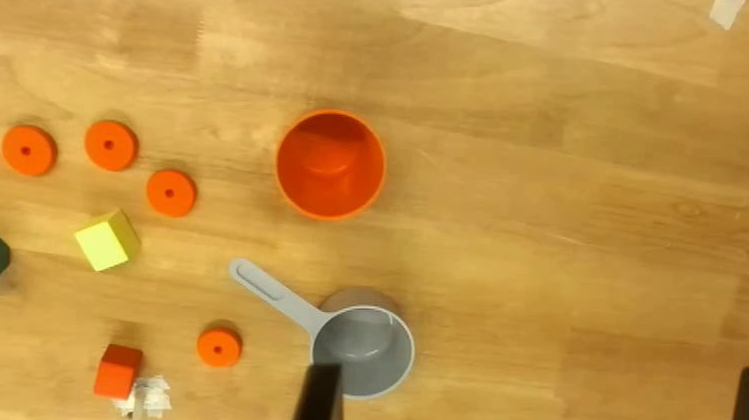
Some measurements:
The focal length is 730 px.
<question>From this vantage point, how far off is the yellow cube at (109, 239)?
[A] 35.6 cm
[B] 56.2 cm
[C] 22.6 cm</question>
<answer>B</answer>
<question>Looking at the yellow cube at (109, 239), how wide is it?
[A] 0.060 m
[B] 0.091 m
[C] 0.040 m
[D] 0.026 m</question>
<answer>C</answer>
